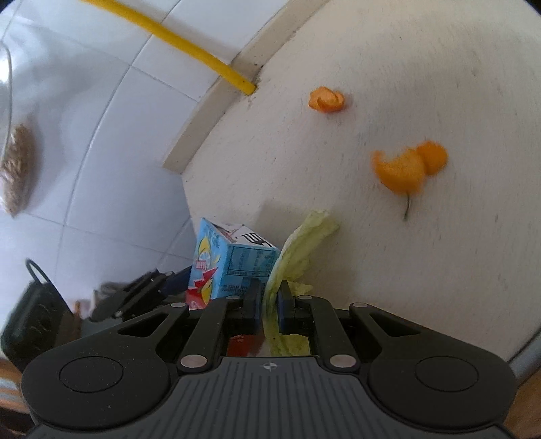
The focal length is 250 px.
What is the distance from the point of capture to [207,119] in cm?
37.5

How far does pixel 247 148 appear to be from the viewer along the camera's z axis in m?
0.288

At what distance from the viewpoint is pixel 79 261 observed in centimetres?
46.5

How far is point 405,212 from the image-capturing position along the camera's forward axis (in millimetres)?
144

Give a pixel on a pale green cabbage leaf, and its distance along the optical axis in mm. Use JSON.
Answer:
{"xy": [301, 243], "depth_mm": 135}

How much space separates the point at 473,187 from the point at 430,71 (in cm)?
11.0

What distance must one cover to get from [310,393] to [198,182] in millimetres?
343

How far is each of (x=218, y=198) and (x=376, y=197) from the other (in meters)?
0.196

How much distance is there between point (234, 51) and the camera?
0.322 metres

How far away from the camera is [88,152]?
33.2 centimetres

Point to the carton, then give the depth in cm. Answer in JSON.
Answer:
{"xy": [233, 260], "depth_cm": 15.4}

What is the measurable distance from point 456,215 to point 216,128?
35.0cm

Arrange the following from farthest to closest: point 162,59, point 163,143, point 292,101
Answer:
point 163,143, point 162,59, point 292,101

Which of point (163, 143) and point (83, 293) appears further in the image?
point (83, 293)

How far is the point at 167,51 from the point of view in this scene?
0.284 metres

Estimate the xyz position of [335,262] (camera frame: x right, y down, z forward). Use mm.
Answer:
(43, 24, 170)

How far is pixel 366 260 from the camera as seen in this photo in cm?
15.5

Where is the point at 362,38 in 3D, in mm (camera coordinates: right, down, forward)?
(99, -211, 208)

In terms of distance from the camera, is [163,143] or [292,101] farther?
[163,143]
